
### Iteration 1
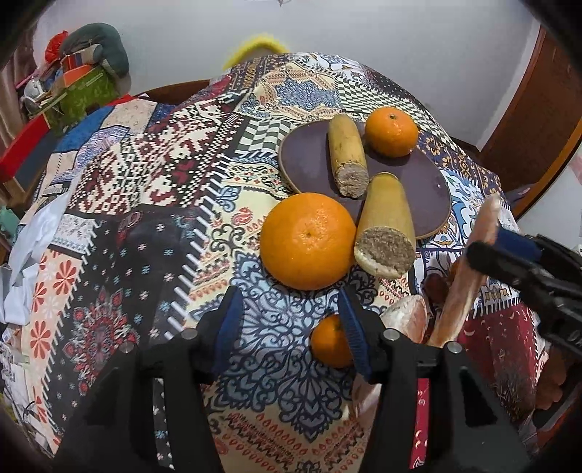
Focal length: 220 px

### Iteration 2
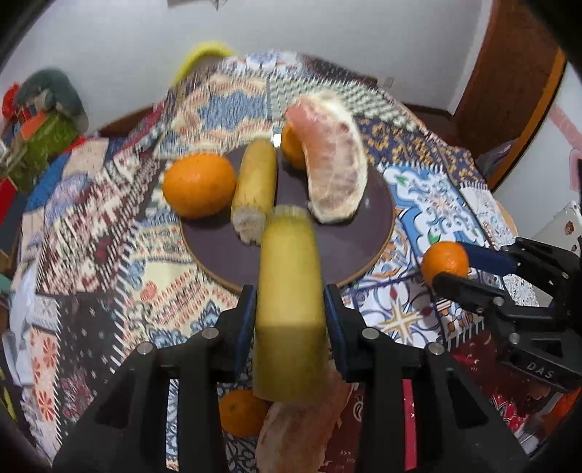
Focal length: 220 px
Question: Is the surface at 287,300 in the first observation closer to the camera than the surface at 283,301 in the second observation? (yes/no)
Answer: no


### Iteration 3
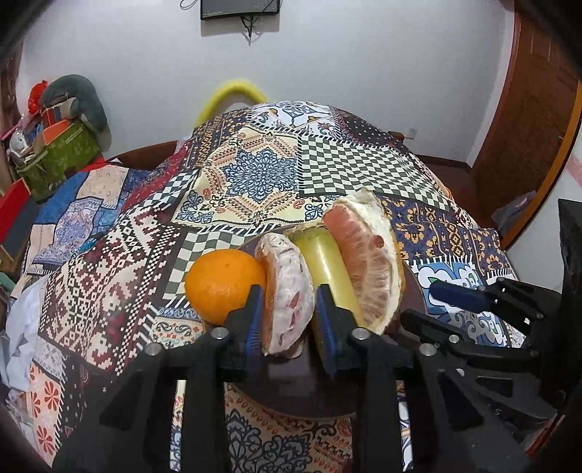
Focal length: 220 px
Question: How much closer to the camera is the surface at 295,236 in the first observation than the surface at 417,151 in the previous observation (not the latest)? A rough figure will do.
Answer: 14 centimeters

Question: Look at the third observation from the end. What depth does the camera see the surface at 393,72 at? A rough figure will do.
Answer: 110 centimeters

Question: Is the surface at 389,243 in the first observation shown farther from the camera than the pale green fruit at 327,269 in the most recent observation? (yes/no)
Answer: no

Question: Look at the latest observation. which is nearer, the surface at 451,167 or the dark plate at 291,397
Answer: the dark plate at 291,397

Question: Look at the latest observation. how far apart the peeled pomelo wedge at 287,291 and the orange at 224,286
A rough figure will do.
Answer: 5 centimeters

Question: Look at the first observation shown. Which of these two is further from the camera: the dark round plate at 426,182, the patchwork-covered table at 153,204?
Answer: the dark round plate

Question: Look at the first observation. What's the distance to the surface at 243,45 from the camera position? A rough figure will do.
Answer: 92 centimeters

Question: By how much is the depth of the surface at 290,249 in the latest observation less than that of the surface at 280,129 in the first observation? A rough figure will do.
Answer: 12 centimeters

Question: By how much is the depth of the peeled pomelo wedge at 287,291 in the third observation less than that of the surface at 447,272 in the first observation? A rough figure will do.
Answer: 5 centimeters

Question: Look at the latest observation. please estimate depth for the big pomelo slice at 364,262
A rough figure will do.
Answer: 16 centimeters

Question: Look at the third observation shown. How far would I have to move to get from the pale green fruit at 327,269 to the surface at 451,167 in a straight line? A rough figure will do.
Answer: 227 centimeters

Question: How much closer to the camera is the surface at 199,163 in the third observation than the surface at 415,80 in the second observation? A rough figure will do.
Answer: 90 centimeters

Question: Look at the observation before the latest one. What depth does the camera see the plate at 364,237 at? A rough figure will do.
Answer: 18 centimeters

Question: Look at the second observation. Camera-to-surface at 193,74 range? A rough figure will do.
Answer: 44 centimeters

